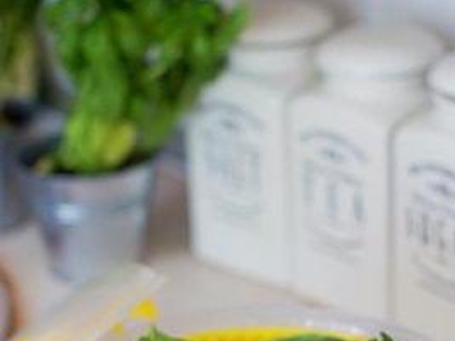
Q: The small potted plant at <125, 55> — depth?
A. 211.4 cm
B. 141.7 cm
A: B.
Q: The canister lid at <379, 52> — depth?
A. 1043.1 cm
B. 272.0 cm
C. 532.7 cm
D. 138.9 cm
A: D.
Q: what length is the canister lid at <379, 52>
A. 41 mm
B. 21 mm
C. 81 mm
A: C.
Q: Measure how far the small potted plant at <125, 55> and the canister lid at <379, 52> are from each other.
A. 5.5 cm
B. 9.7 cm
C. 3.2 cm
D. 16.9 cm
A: D.
